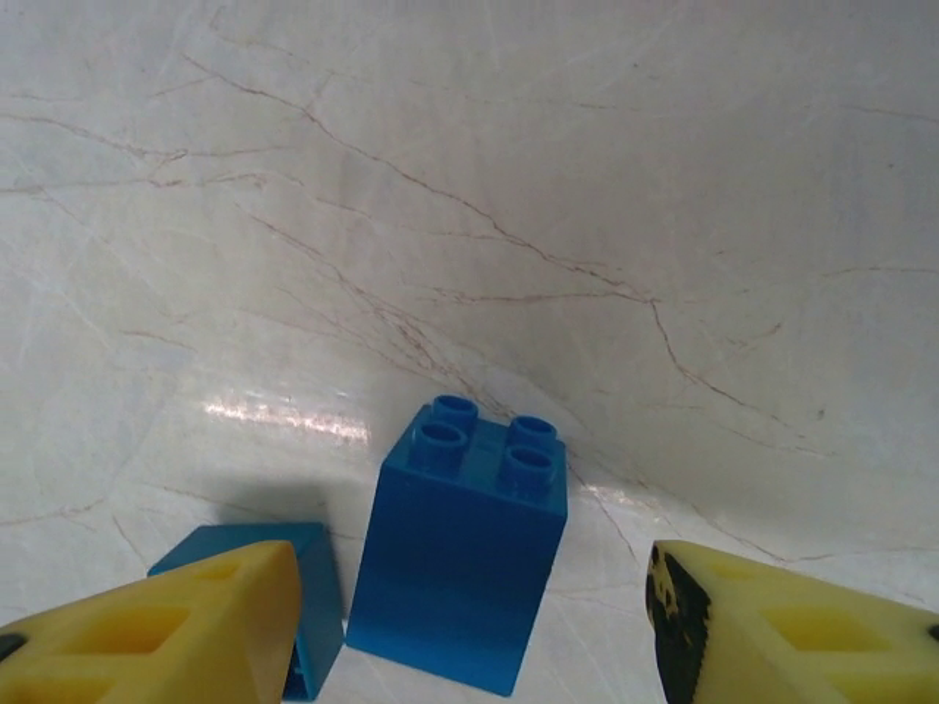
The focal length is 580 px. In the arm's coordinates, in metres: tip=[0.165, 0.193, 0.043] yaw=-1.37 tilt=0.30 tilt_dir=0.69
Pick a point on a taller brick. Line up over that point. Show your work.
Taller brick: pixel (462, 566)
Where the gripper would land: (474, 562)
Gap right in the picture ≈ -0.001 m
Gap up in the picture ≈ -0.001 m
Picture right, in the arm's axes = (cos(yaw), sin(yaw)) = (cos(-1.37), sin(-1.37)) = (0.199, -0.980)
Picture up, in the arm's axes = (-sin(yaw), cos(yaw)) = (0.980, 0.199)
Move = gap right * picture right + gap up * picture up = -0.001 * (0.199, -0.980) + (-0.001) * (0.980, 0.199) = (-0.001, 0.001) m
Goal = tip + move = (0.165, 0.193) + (-0.001, 0.001) = (0.164, 0.194) m
Length of the move = sqrt((-0.001)^2 + 0.001^2) = 0.001 m
Already lined up (within 0.02 m)? 0.001 < 0.02, so yes
